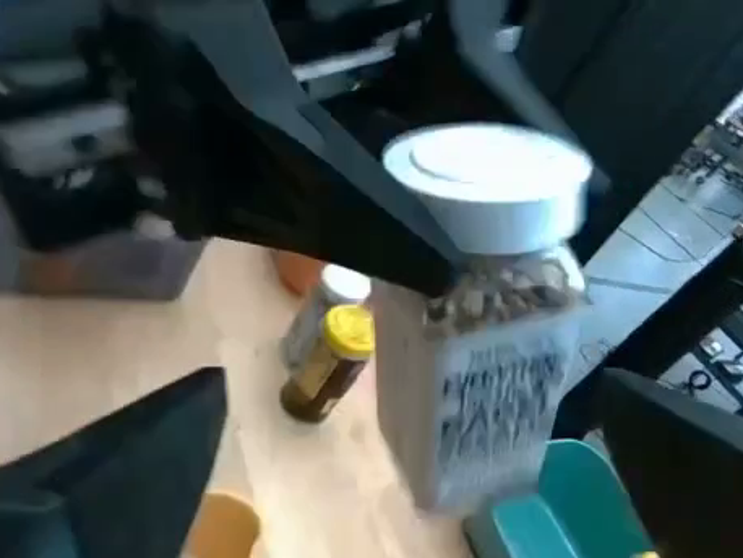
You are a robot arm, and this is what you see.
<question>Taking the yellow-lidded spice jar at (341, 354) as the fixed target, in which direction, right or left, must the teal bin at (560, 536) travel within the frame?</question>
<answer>Left.</answer>
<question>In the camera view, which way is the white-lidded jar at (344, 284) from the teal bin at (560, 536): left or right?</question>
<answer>Left.</answer>
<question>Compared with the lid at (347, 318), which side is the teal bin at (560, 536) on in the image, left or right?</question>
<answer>Right.</answer>
